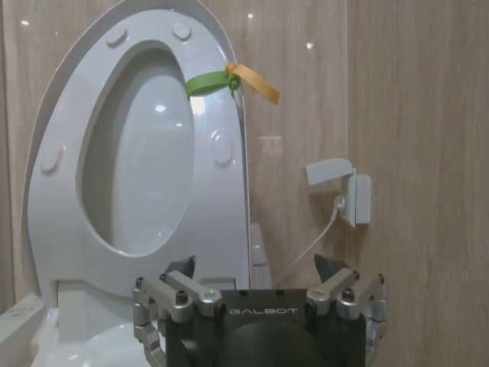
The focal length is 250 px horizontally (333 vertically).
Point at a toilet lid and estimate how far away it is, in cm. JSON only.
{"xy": [138, 185], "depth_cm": 49.4}
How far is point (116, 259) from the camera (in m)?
0.421
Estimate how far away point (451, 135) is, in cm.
36.7
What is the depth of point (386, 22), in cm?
53.4
